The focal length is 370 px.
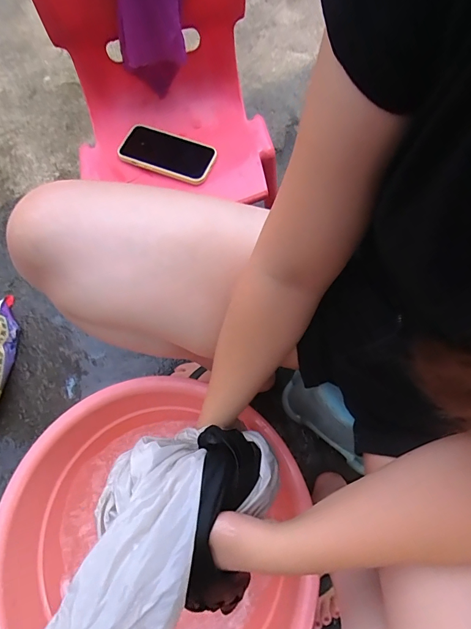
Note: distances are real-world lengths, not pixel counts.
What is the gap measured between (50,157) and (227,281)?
759mm

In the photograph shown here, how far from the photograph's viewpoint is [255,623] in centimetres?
53.0

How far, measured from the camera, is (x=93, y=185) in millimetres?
375

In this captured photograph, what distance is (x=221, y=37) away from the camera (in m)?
0.56

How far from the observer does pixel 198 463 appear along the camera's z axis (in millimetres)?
371

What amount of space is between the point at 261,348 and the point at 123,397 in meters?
0.30

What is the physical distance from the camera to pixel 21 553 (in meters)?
0.51

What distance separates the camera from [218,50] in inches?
22.72

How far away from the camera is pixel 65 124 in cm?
91.8

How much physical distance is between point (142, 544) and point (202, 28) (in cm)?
67.4

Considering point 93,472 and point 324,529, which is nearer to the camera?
point 324,529

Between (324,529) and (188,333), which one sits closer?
(324,529)

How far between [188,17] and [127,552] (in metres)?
0.67

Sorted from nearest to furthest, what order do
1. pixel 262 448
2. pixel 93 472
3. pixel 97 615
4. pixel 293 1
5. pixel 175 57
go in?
1. pixel 97 615
2. pixel 262 448
3. pixel 175 57
4. pixel 93 472
5. pixel 293 1

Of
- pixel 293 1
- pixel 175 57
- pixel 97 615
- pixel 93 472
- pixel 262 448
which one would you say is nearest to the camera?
pixel 97 615

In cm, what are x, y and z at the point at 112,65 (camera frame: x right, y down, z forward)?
(-20.0, -40.4, 59.0)

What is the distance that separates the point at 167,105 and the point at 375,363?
1.775 feet

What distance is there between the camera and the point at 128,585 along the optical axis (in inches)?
12.17

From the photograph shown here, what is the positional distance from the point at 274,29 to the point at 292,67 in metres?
0.19

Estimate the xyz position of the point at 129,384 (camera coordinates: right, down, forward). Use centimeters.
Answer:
(-16.8, 11.1, 57.9)

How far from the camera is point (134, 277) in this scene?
36.3 centimetres

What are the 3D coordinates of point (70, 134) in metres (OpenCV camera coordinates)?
(-0.416, -0.454, 0.916)

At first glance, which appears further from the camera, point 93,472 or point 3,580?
point 93,472
